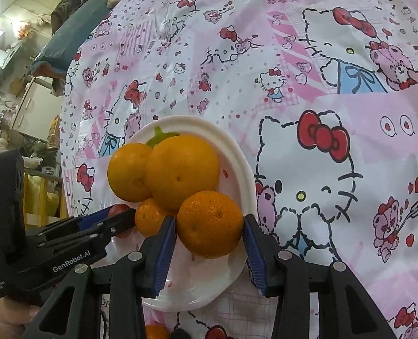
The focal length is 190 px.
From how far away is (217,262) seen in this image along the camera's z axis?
14.3cm

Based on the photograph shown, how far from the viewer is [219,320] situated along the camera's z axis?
0.13 m

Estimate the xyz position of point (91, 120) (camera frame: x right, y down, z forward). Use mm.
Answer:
(-223, -94, 302)

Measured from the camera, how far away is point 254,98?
0.16 meters

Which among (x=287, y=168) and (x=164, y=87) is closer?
(x=287, y=168)

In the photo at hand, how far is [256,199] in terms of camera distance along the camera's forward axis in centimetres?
12.8

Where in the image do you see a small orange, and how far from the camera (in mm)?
(210, 224), 106 mm

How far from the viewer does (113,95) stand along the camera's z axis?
29.9cm

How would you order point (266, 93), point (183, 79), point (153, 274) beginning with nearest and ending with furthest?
point (153, 274) → point (266, 93) → point (183, 79)

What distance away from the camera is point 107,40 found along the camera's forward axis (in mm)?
328

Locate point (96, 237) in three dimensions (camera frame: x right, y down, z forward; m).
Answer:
(-0.082, 0.050, 0.115)

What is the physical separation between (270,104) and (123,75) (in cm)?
29.8

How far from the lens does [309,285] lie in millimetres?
61

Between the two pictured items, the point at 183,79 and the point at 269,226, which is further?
the point at 183,79

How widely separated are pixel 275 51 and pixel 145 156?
17.2 centimetres

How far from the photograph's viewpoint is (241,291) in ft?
0.43

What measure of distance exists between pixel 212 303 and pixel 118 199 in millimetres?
166

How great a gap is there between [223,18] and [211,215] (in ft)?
0.89
